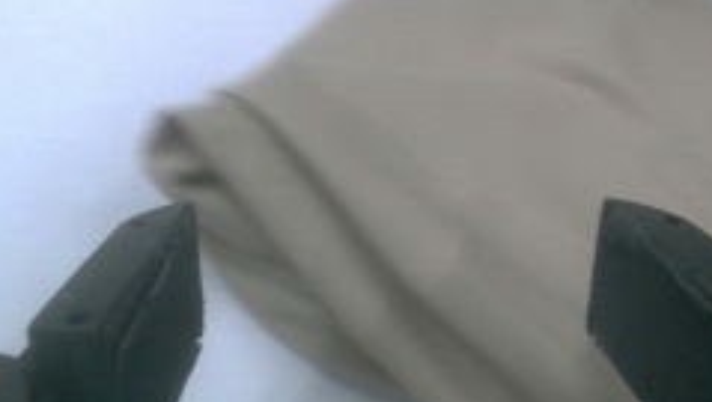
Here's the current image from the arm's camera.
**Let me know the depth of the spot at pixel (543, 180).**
0.182 metres.

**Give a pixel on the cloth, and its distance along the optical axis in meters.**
(597, 147), 0.190 metres

